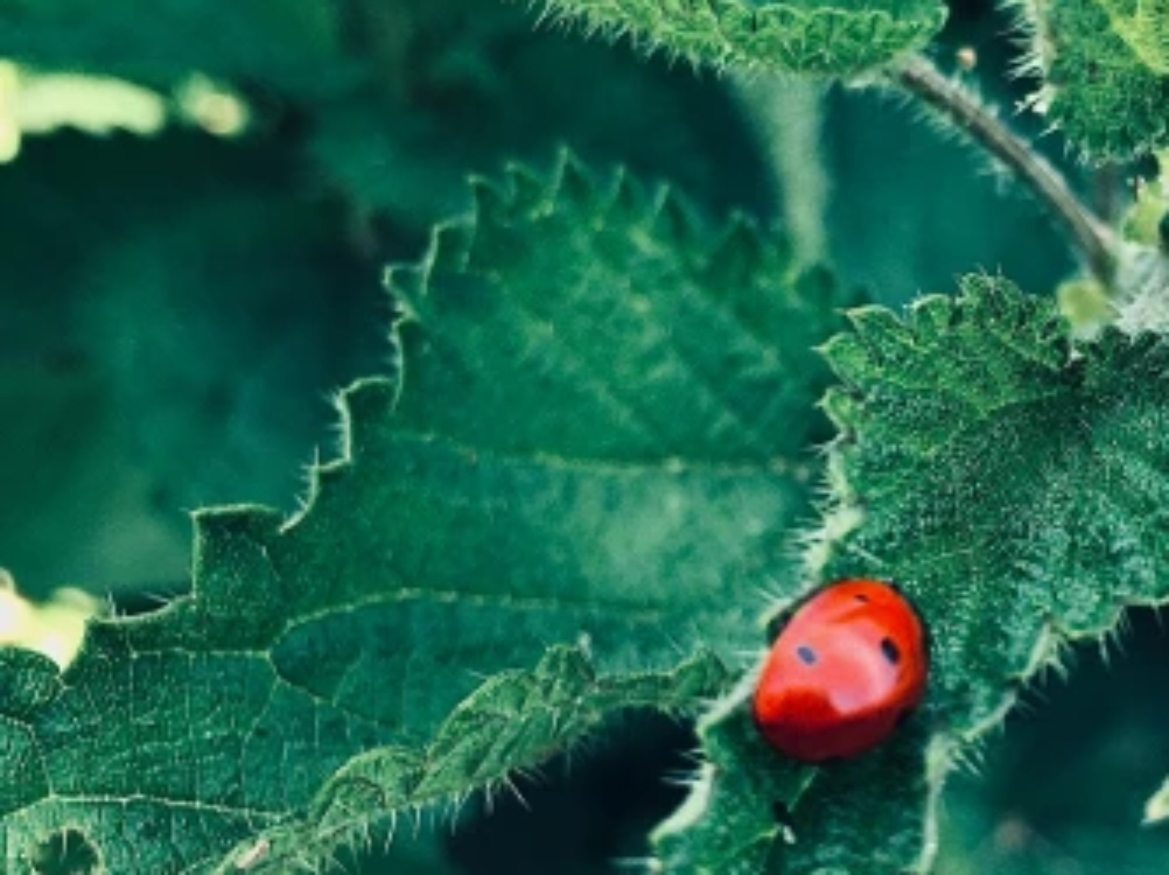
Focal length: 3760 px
Q1. Depth to the ladybug shell seen at (841, 673), please. Report lengths in centimetres.
A1. Roughly 11.8 cm from the viewpoint.

Q2. Where along the depth axis is the green leaf seen at (834, 848), counting from the camera, in centimetres?
A2. Its depth is about 11.9 cm.

Q3. What is the direct line distance between the green leaf seen at (834, 848) and the plant stem seen at (1013, 155), in centimetres?
A3. Best guess: 2.8 cm.

